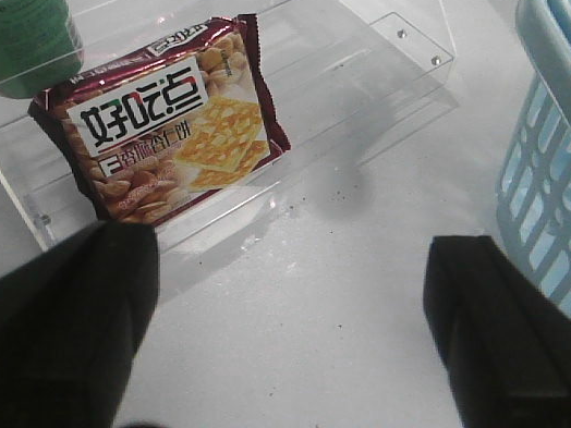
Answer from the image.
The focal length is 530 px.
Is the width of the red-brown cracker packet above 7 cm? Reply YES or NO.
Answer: YES
